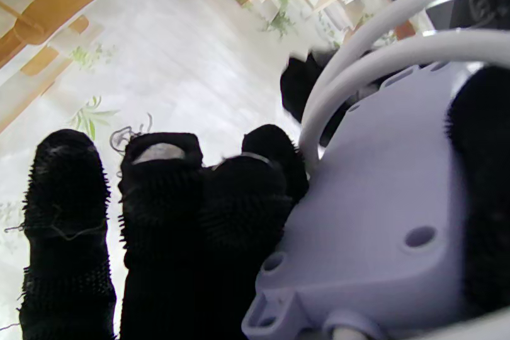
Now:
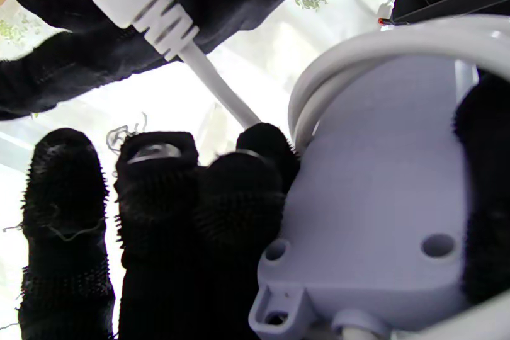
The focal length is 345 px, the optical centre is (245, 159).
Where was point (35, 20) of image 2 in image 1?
[108, 50]
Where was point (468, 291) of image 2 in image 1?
on the gripper
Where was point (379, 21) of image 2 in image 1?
hidden
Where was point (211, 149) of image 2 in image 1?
hidden
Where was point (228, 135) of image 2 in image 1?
hidden
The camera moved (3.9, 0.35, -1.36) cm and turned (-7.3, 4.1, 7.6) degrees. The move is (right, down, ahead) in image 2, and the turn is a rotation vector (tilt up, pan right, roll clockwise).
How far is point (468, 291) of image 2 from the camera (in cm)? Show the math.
Same point in image 1: it moves with the camera, so can't triangulate
Depth by eye: about 5.7 cm
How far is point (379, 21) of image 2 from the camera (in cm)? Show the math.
Same point in image 1: hidden, so can't triangulate
Depth by eye: about 116.9 cm
